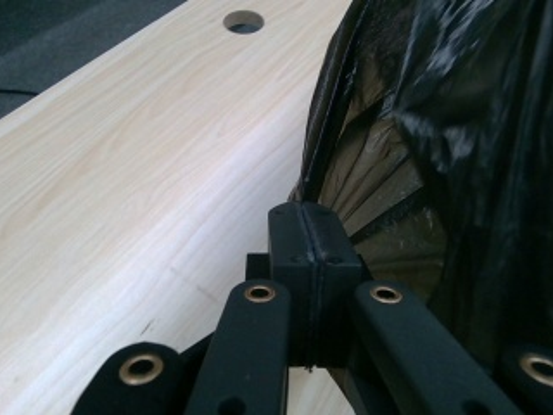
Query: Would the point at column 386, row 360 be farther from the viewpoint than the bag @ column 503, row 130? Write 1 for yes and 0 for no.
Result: 0
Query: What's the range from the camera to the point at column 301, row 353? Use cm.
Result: 8.3 cm
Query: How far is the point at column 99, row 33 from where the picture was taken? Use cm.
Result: 152.7 cm
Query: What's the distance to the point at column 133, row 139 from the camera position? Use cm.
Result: 35.0 cm
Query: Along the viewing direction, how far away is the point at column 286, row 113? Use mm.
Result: 375 mm
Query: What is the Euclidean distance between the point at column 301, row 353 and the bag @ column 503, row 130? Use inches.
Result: 3.0 in
